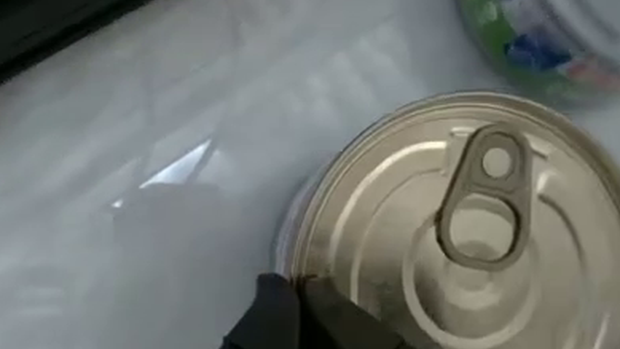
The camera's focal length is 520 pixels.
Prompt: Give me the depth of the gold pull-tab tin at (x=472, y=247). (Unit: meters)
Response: Approx. 0.114 meters

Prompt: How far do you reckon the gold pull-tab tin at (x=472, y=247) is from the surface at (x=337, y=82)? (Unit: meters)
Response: Approx. 0.052 meters

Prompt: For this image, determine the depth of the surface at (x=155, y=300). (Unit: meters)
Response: Approx. 0.120 meters

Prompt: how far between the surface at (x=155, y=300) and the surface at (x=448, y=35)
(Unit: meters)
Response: Approx. 0.102 meters

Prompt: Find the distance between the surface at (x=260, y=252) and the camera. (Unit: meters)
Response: Approx. 0.129 meters

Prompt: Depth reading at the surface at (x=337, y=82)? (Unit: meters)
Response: Approx. 0.135 meters

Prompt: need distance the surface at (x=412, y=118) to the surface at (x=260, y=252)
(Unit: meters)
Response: Approx. 0.049 meters

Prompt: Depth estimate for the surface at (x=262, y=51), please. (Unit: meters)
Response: Approx. 0.129 meters

